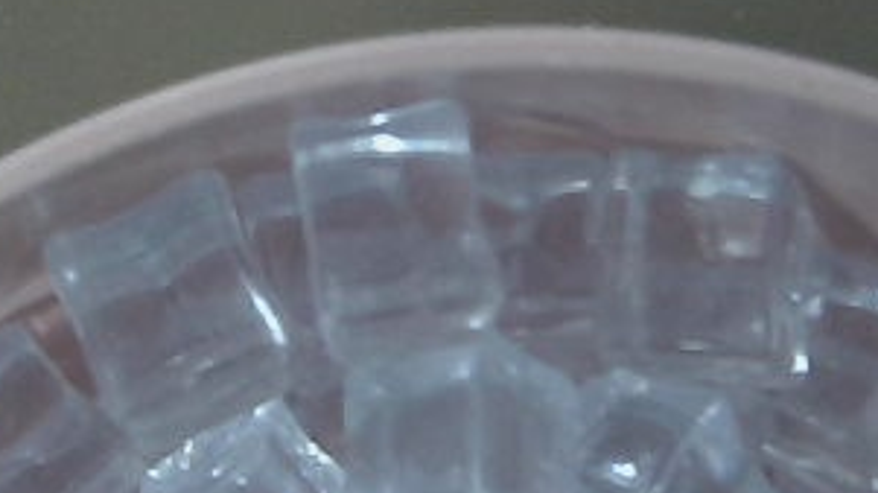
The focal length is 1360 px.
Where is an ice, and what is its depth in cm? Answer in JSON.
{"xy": [170, 310], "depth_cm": 17.0}
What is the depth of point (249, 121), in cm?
18.1
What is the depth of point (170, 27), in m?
0.214
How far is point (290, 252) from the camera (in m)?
0.171
